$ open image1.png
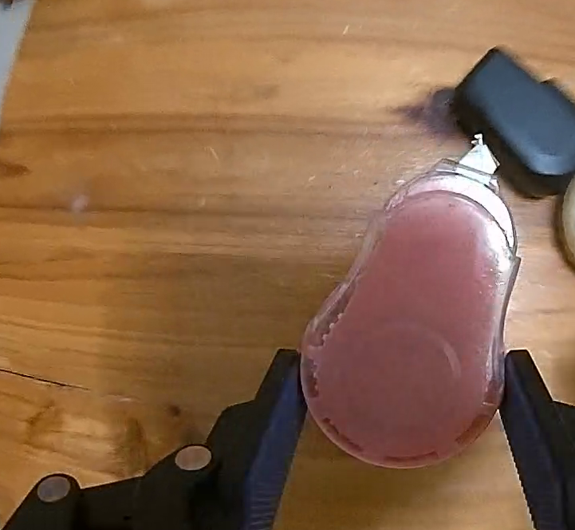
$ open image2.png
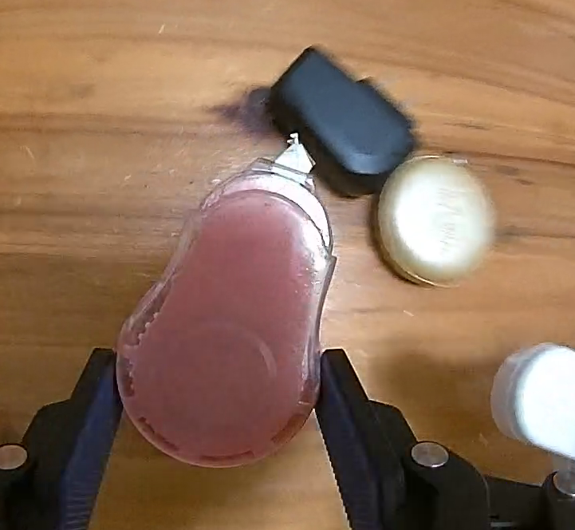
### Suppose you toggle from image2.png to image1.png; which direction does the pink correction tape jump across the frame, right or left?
Right.

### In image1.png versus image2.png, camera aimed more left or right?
Left.

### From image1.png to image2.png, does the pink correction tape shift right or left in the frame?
Left.

